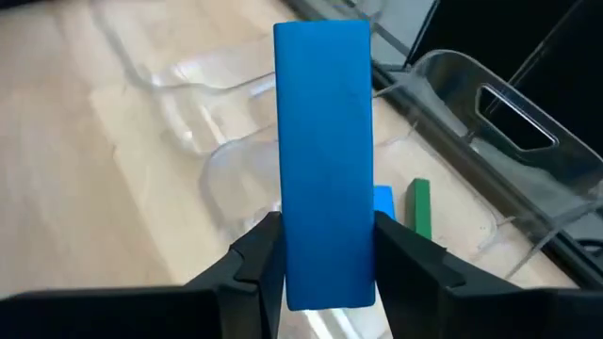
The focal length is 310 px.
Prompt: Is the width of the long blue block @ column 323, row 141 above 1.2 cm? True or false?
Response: true

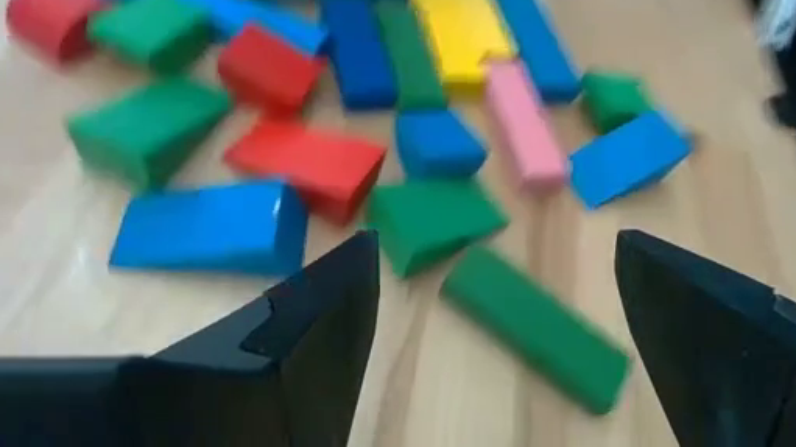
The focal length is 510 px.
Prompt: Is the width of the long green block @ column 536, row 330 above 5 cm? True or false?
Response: false

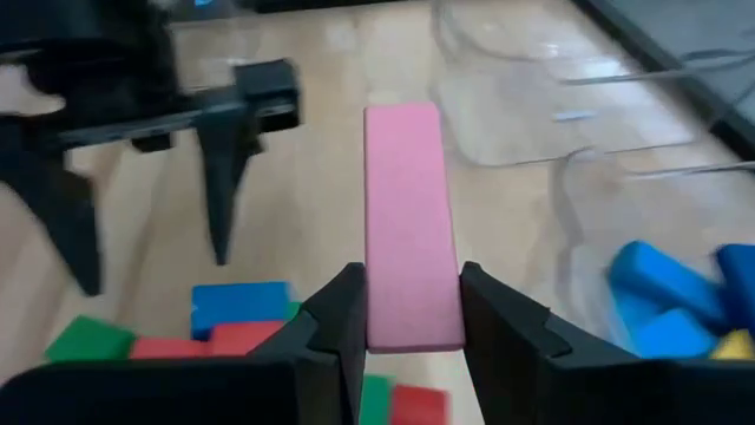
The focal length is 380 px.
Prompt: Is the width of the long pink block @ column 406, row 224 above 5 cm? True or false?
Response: false

